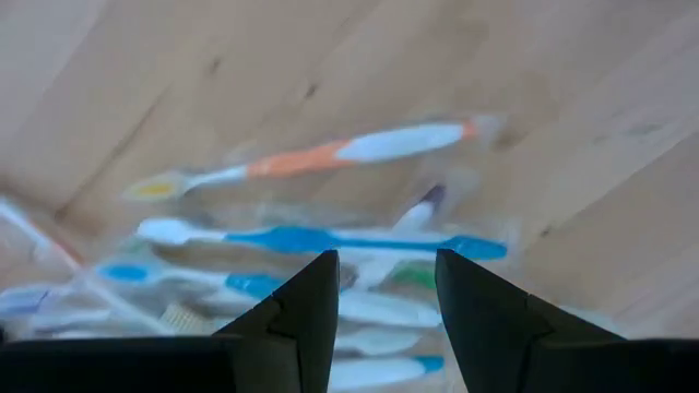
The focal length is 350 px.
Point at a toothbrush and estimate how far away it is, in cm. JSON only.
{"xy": [382, 146], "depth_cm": 17.6}
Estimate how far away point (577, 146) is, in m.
0.165
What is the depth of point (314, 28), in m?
0.166
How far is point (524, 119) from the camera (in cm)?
16.5
